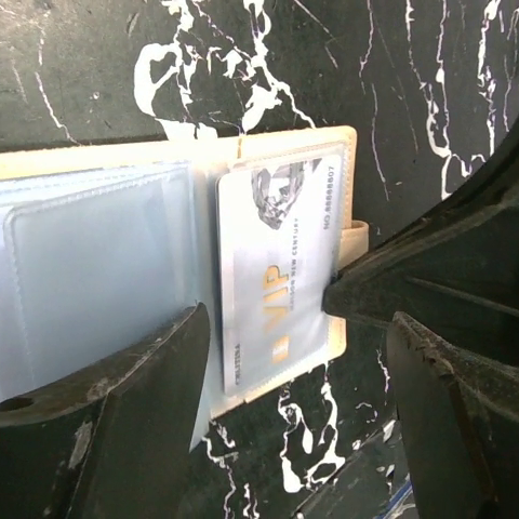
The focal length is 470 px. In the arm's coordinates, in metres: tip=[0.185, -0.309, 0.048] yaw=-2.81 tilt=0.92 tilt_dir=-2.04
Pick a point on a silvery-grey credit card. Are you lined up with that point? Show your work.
Silvery-grey credit card: pixel (282, 191)
Going straight down, the gripper lands at: (249, 300)
Error right in the picture ≈ 0.011 m
Error up in the picture ≈ 0.038 m
Picture right, in the arm's axes = (cos(yaw), sin(yaw)) = (cos(-2.81), sin(-2.81)) = (-0.946, -0.326)
Picture up, in the arm's axes = (-sin(yaw), cos(yaw)) = (0.326, -0.946)
Move = error right × picture right + error up × picture up = 0.011 × (-0.946, -0.326) + 0.038 × (0.326, -0.946) = (0.002, -0.040) m
New position = tip + move = (0.185, -0.309) + (0.002, -0.040) = (0.187, -0.349) m
Length of the move = √(0.002² + (-0.040)²) = 0.040 m
Lined up (within 0.02 m)? 0.040 ≥ 0.02, so no
